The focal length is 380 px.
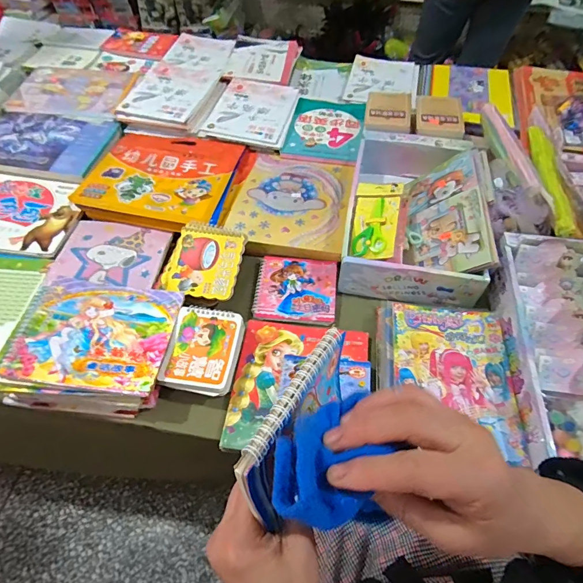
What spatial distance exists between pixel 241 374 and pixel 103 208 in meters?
0.456

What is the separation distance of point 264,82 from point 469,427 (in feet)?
3.534

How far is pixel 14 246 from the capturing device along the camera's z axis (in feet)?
2.588

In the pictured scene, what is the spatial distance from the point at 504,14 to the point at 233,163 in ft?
3.797

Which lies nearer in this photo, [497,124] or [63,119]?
[497,124]

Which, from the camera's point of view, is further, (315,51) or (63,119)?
(315,51)

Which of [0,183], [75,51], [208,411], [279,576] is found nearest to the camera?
[279,576]

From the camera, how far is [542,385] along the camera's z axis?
1.700 ft

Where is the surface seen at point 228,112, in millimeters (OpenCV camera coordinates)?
(-153, -436, 971)

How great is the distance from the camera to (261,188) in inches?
33.41

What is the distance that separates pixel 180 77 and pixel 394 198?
710 millimetres

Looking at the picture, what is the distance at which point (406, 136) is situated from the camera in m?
0.867

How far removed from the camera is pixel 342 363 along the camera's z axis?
0.619 metres

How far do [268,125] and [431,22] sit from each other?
3.029 ft

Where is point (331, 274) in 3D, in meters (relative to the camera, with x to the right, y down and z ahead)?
(0.079, -0.030, 0.722)

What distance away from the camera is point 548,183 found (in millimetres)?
733

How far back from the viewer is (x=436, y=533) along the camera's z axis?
19.8cm

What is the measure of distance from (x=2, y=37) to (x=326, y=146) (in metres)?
1.090

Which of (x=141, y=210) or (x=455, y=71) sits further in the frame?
(x=455, y=71)

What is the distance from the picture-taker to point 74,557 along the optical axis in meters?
0.923

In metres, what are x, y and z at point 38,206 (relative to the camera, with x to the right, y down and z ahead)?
(-0.539, -0.179, 0.855)

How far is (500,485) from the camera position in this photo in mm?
183

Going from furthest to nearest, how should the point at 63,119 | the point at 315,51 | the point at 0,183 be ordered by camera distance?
the point at 315,51 → the point at 63,119 → the point at 0,183
